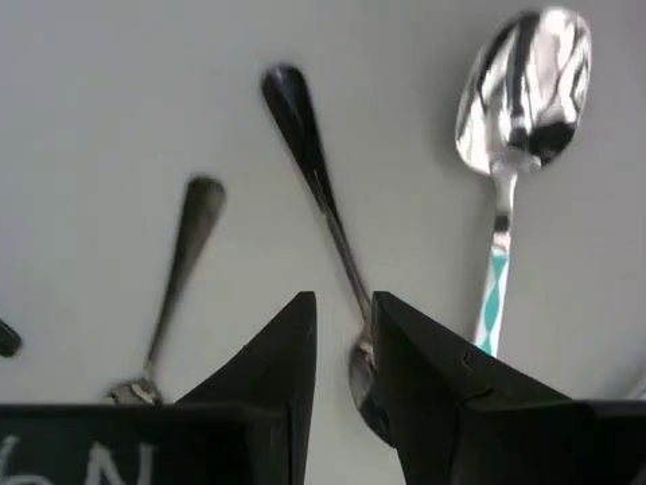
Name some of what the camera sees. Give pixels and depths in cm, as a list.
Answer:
- teal-handled spoon (516,135): 15.9 cm
- dark spoon (316,175): 17.9 cm

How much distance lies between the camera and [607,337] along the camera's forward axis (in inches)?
7.56

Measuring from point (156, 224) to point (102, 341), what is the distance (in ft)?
0.252

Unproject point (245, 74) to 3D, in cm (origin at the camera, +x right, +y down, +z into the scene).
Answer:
(-3.0, -6.5, 16.8)

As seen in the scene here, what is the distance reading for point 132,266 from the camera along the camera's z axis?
0.205m

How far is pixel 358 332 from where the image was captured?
0.205 meters

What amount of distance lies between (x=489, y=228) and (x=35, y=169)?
0.657 feet

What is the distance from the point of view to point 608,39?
0.498 ft

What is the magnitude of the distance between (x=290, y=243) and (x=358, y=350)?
0.062 meters

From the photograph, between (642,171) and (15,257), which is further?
(15,257)

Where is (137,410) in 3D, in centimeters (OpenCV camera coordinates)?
(-1.5, 1.3, 3.4)

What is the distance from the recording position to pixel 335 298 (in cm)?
20.0

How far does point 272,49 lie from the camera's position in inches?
6.44

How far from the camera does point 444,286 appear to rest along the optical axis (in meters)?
0.192

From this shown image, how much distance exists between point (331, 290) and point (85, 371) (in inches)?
5.73

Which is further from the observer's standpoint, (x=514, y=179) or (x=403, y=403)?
(x=514, y=179)

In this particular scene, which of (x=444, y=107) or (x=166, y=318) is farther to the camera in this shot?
(x=166, y=318)

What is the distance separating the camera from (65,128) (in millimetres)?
184
